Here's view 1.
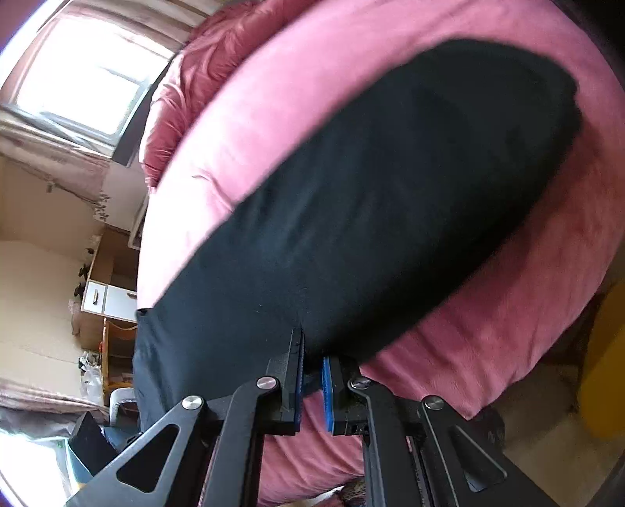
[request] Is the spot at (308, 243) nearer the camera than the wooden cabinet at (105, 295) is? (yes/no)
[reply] Yes.
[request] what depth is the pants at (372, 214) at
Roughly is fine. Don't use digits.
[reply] Five inches.
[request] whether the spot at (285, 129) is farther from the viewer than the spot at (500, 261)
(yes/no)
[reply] Yes.
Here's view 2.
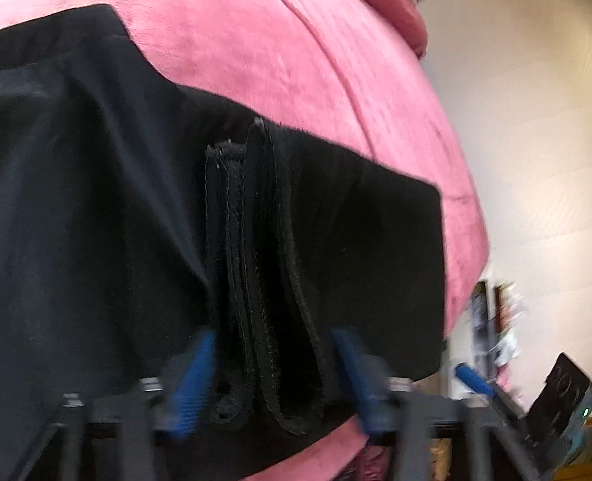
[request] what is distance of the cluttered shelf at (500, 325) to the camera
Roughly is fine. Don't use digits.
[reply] Fifty-one inches.
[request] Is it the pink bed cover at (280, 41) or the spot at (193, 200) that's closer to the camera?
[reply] The spot at (193, 200).
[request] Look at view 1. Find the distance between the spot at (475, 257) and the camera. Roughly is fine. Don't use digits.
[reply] Four inches.
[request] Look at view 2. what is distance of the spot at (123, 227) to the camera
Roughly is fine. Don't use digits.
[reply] Four inches.
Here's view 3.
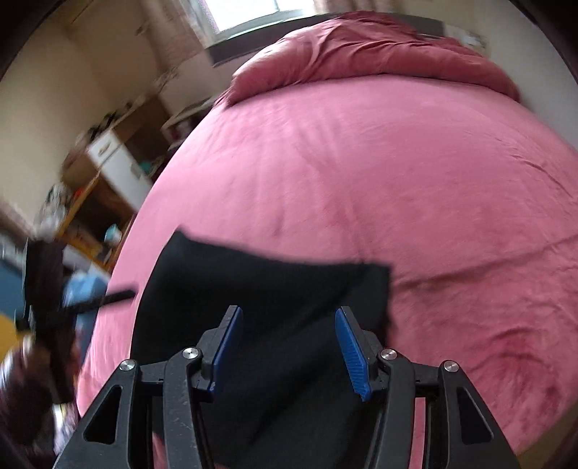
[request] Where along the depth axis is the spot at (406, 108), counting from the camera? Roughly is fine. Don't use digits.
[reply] Seventeen inches.
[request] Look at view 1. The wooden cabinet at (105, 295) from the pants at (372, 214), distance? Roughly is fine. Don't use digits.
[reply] Seventy-five inches.
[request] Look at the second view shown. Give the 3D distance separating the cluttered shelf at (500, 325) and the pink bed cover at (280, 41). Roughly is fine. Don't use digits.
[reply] Seventy-one inches.
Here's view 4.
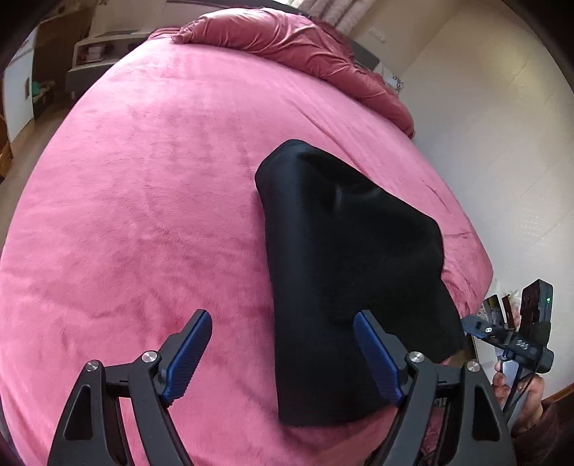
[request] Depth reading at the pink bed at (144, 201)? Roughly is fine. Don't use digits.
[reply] Seven inches.
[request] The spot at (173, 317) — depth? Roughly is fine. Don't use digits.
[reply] Six inches.
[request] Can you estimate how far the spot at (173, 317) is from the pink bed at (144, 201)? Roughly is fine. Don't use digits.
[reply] Five inches.
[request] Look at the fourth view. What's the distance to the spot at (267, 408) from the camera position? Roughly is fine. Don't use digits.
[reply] Six inches.
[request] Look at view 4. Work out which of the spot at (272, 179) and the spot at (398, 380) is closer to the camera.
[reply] The spot at (398, 380).
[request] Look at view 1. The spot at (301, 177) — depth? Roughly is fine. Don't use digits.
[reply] Seven inches.
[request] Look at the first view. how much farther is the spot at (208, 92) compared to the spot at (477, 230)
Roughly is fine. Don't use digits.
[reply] Twenty-seven inches.
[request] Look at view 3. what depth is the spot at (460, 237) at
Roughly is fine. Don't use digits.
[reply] Nine inches.
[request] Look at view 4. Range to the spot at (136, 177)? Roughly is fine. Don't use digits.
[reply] Seven inches.
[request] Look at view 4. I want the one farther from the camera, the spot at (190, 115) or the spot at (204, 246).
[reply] The spot at (190, 115).
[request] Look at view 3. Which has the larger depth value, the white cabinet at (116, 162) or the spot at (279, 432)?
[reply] The white cabinet at (116, 162).
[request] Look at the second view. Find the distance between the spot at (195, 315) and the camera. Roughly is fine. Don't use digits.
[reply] Five inches.
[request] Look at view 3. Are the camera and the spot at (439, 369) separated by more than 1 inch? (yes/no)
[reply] Yes.
